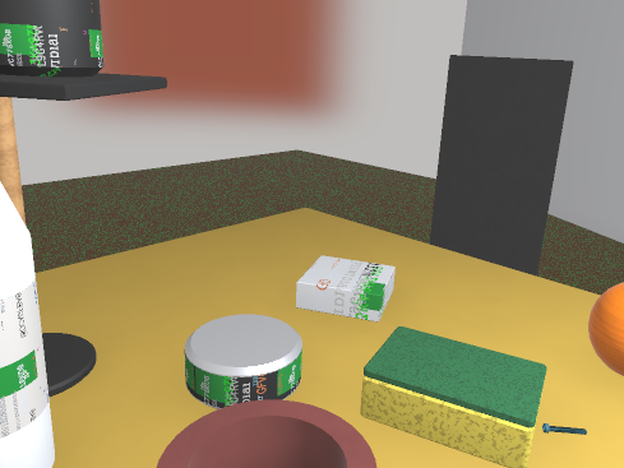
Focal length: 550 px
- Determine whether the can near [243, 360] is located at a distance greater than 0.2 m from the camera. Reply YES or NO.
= YES.
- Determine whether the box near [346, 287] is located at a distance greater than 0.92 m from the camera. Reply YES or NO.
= NO.
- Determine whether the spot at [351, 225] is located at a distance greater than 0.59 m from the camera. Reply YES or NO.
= YES.
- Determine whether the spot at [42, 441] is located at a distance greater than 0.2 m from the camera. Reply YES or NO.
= YES.
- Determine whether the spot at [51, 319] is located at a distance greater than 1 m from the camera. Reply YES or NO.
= NO.
